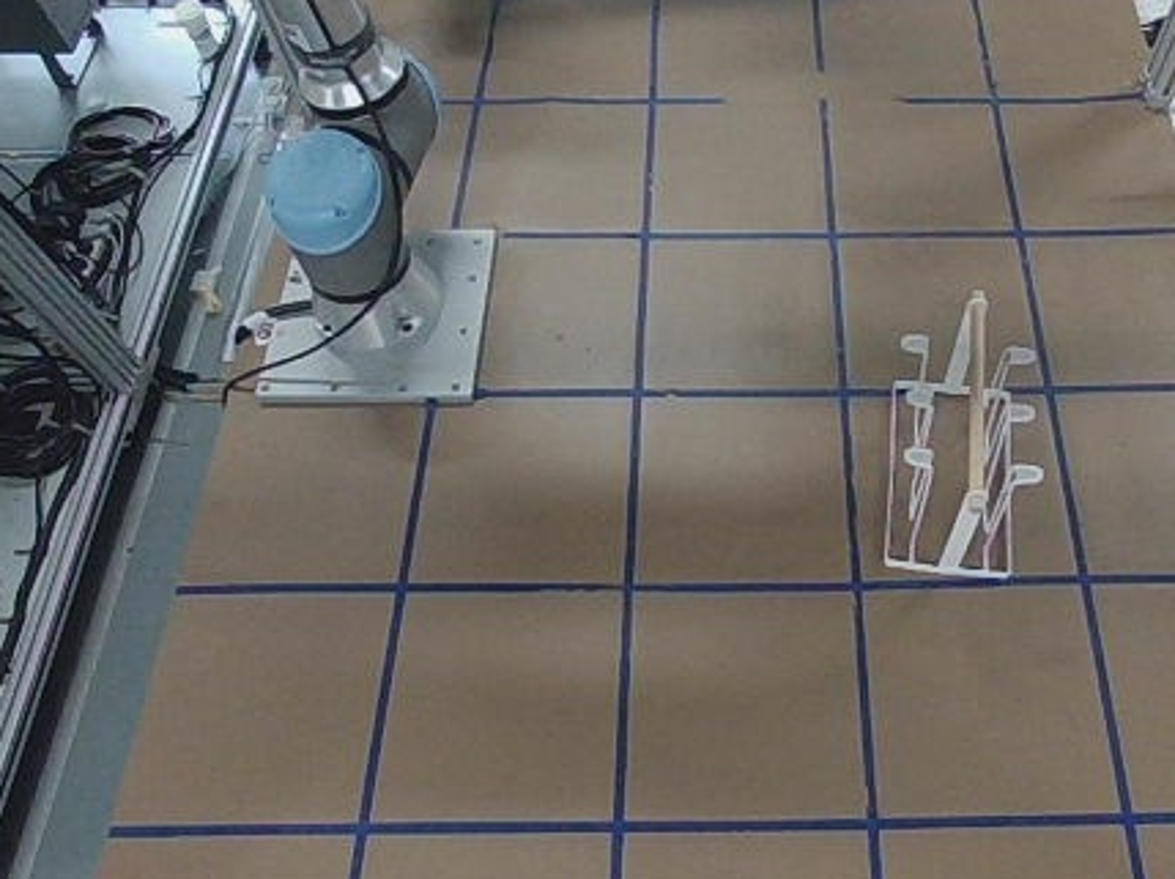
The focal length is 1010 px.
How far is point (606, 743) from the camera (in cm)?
98.1
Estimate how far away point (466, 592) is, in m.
1.06
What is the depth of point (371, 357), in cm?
118.3
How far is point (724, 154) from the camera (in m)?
1.37
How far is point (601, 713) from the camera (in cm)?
99.6
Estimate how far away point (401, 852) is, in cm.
93.6
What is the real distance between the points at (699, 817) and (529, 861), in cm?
16.0
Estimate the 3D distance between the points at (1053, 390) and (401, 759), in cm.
81.0
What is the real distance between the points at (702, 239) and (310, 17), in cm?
50.8
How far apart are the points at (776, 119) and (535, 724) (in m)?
0.87
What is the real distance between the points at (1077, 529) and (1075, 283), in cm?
34.2
